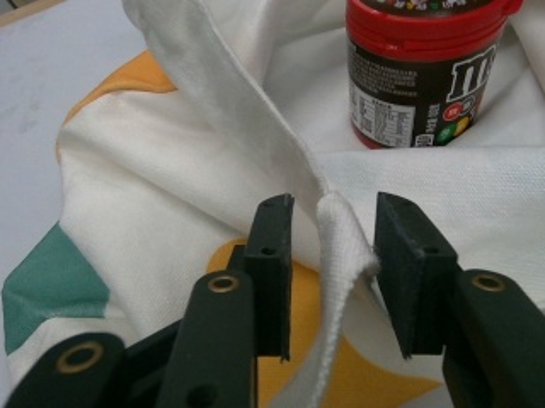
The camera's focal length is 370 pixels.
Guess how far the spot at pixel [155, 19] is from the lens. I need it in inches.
about 4.3 in
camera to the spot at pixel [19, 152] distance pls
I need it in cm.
about 24.8 cm
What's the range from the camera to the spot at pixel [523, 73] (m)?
about 0.185 m
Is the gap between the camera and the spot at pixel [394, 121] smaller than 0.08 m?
no
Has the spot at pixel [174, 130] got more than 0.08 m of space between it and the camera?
yes
